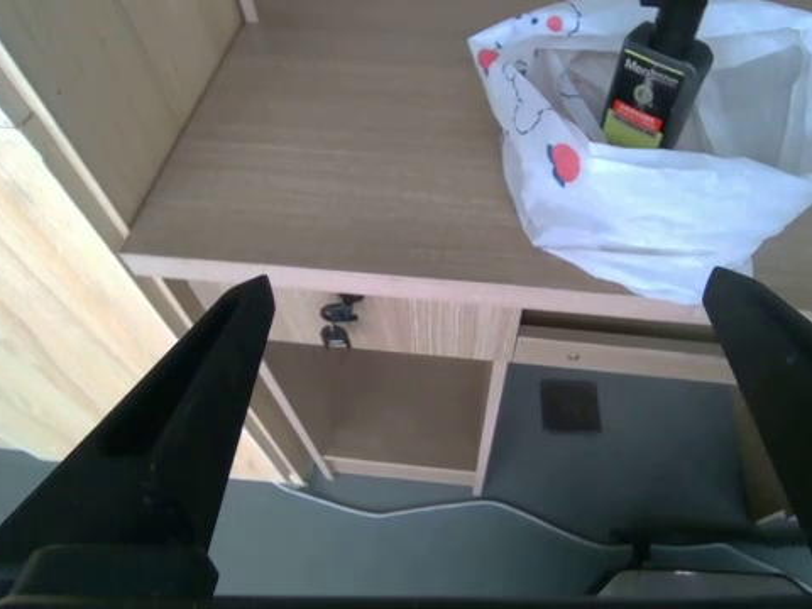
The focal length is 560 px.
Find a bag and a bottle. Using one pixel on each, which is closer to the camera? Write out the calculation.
Bag: pixel (650, 217), depth ≈ 36.1 cm
Bottle: pixel (665, 60), depth ≈ 40.5 cm
Comparison: 36.1 < 40.5
Closer: bag
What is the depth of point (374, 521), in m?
1.003
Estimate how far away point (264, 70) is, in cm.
55.1
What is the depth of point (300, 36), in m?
0.586
